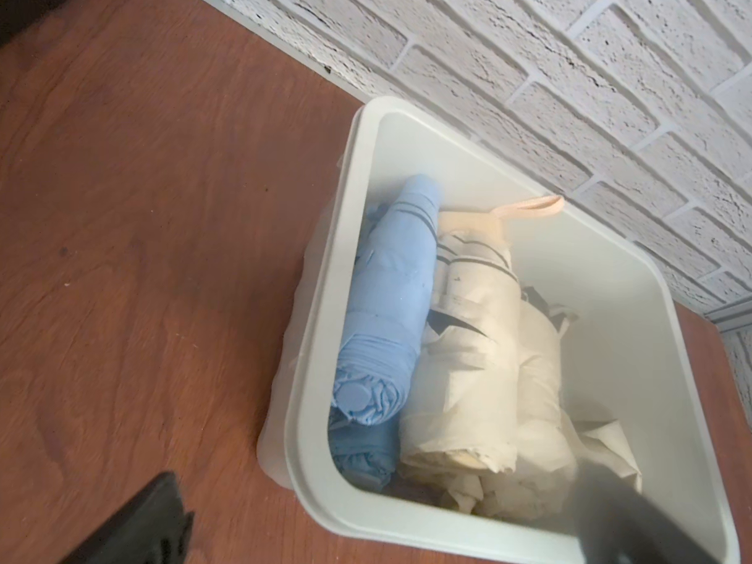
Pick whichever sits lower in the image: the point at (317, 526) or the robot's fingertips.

The point at (317, 526).

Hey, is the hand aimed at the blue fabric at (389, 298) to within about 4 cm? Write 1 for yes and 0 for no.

1

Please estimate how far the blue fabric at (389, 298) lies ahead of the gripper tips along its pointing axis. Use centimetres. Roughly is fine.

~11 cm.

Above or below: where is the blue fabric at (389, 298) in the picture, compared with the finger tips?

Above.

